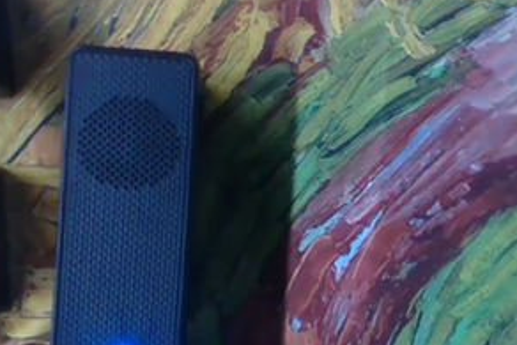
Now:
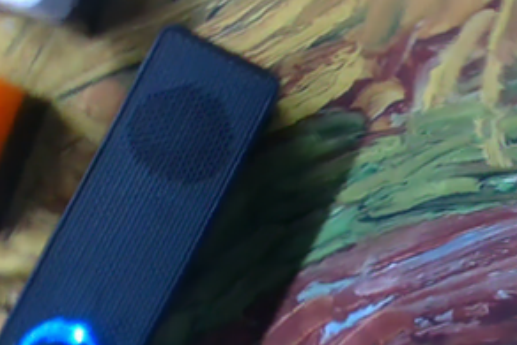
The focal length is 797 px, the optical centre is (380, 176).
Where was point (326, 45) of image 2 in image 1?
[226, 13]
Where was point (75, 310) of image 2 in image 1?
[105, 338]
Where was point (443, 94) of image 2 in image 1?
[348, 13]
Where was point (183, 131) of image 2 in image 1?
[130, 139]
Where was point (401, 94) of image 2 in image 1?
[311, 30]
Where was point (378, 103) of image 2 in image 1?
[294, 46]
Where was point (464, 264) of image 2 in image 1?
[432, 155]
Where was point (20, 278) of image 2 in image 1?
[47, 337]
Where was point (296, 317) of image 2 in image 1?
[306, 266]
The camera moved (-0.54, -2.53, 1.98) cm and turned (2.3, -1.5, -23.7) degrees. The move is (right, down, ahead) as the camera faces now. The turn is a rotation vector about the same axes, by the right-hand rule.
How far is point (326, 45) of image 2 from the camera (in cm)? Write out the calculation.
Match in image 1: (226, 13)
Lens distortion: small
Corrected for the turn = (226, 13) rotated by (-2.3, 1.5, 23.7) degrees = (319, 3)
Disparity in y = 3 - 45 = -42 px
Pixels from centre = 3 - 176 = -173 px
Depth = (focal length * move down - pixels from centre * move ahead) / disparity = (797 * (-2.53) - (-173) * 1.98) / (-42) = (-2016.41 - (-342.54)) / (-42) = -1673.87 / (-42) = 39.9 cm
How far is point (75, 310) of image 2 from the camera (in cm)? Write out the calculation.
Match in image 1: (105, 338)
Lens distortion: small
Corrected for the turn = (105, 338) rotated by (-2.3, 1.5, 23.7) degrees = (78, 249)
Disparity in y = 249 - 310 = -61 px
Pixels from centre = 249 - 176 = 73 px
Depth = (focal length * move down - pixels from centre * move ahead) / disparity = (797 * (-2.53) - 73 * 1.98) / (-61) = (-2016.41 - 144.54) / (-61) = -2160.95 / (-61) = 35.4 cm
